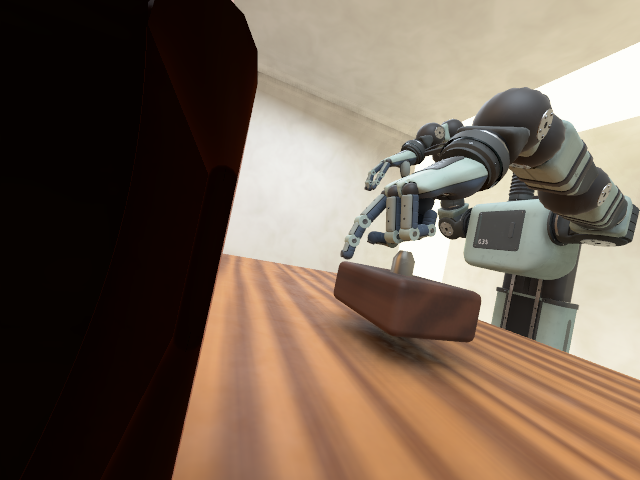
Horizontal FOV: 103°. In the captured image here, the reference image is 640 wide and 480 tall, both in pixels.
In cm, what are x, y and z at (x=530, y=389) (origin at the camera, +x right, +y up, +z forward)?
(19.1, -13.6, 23.0)

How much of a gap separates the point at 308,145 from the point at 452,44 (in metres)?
2.180

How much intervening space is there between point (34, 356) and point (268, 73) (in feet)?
14.816

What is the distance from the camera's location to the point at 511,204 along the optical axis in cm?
78.4

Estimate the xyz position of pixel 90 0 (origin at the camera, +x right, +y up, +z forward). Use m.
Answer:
(-0.055, 0.057, 0.060)

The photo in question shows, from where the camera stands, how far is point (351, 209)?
4.384m

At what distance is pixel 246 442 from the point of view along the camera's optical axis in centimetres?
10.9

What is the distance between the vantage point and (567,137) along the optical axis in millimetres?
312

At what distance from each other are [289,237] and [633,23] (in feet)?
13.278

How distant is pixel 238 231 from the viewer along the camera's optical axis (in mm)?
3776

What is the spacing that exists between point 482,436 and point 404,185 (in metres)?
0.183

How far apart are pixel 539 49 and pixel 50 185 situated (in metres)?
3.798

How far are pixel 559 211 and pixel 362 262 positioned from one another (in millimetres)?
4099

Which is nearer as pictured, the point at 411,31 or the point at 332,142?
the point at 411,31

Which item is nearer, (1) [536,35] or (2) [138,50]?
(2) [138,50]

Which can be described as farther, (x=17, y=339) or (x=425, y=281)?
(x=425, y=281)

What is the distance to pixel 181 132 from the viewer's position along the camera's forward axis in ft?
0.082

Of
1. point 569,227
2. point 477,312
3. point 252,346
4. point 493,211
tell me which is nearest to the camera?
point 252,346

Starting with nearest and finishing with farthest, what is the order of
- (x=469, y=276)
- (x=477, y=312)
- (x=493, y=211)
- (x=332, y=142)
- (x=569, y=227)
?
(x=477, y=312), (x=569, y=227), (x=493, y=211), (x=332, y=142), (x=469, y=276)

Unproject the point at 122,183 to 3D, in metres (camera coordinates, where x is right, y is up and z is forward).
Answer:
(-0.055, 0.016, 0.071)

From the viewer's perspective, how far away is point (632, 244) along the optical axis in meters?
2.986

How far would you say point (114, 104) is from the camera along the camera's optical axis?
6.9 centimetres

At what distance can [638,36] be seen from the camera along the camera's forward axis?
7.203 feet
